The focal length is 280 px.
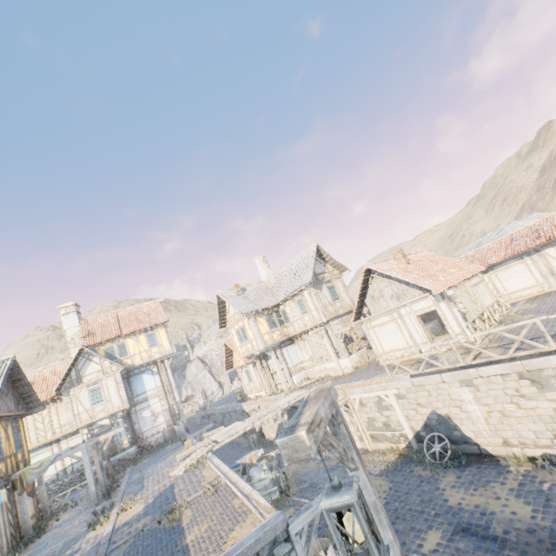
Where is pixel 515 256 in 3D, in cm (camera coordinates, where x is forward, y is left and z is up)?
(1905, -1628, 146)

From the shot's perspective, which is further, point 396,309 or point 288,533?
point 396,309

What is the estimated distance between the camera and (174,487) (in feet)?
38.8

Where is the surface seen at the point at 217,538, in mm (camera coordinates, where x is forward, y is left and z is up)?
(6918, 1502, -6475)

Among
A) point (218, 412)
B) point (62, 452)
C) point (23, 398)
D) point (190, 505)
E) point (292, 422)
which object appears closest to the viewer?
point (292, 422)

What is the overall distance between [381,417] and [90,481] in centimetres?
1567

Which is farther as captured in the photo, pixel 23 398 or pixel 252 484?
pixel 23 398

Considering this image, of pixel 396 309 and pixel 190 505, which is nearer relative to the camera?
pixel 190 505

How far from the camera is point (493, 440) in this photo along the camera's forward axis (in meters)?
10.6

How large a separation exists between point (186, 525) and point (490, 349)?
13.1 meters

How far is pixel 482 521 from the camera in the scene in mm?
8180

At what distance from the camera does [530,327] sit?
12.5 meters

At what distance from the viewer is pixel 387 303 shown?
55.2ft

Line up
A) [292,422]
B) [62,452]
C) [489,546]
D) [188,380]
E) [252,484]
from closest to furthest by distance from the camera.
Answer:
[292,422] → [489,546] → [252,484] → [62,452] → [188,380]

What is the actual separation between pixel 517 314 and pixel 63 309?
34587mm

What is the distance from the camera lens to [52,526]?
13.8 metres

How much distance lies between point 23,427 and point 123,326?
34.1ft

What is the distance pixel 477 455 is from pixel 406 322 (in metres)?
6.82

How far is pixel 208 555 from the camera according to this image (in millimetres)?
6406

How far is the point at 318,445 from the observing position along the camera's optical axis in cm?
220

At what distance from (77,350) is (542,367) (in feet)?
93.0

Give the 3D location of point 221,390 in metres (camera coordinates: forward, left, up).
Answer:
(57.75, 11.64, -23.37)

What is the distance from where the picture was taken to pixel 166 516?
9.43 m
